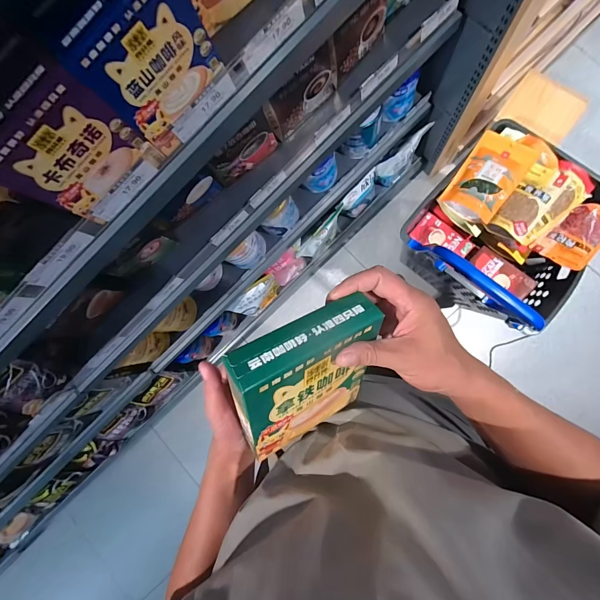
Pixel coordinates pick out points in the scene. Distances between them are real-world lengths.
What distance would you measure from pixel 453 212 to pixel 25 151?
0.838m

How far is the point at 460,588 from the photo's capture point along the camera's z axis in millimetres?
191

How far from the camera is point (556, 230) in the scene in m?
0.821

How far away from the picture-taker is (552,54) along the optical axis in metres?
1.121

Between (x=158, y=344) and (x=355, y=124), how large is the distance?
816mm

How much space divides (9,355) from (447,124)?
120.1 cm

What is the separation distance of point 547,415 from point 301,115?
0.674 m

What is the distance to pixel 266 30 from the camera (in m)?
0.402

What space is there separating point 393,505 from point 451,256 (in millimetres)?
451

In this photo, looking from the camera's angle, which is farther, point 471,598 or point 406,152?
point 406,152

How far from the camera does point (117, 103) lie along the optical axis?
0.345 m

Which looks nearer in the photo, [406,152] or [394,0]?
[394,0]

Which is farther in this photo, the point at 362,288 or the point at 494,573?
the point at 362,288

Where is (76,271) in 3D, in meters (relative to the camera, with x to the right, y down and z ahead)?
(-0.323, -0.041, 0.482)

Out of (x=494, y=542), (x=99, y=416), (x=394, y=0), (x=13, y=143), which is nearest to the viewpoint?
(x=494, y=542)

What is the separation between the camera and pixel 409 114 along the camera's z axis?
965 millimetres

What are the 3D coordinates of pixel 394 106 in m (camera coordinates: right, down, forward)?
(0.261, -0.531, 0.914)

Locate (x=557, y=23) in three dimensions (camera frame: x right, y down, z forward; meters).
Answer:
(0.709, -0.760, 0.915)

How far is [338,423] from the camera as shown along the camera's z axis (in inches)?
15.68

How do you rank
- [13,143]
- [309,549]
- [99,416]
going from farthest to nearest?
[99,416], [13,143], [309,549]

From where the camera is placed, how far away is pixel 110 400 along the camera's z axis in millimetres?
1037

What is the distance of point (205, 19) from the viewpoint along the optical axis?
1.380 ft

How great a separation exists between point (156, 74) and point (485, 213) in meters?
0.740
